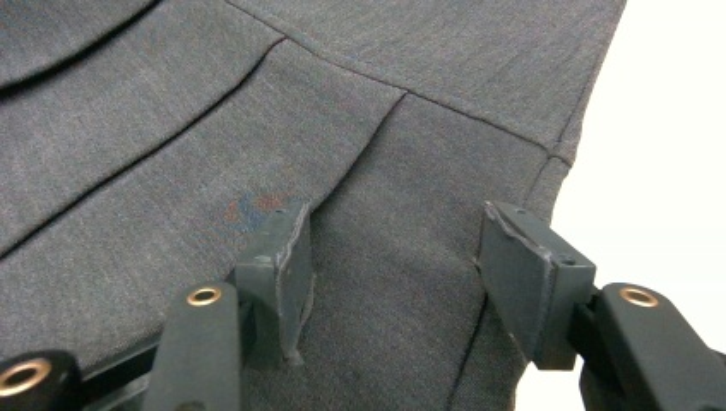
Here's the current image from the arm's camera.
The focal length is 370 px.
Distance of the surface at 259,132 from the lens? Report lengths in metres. 0.150 metres
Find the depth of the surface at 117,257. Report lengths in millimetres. 119 millimetres
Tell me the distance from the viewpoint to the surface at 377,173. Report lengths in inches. 5.3 inches
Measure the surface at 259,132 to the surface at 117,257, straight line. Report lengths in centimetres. 6.7 centimetres
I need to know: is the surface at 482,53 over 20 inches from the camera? no
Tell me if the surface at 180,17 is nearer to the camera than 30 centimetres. yes
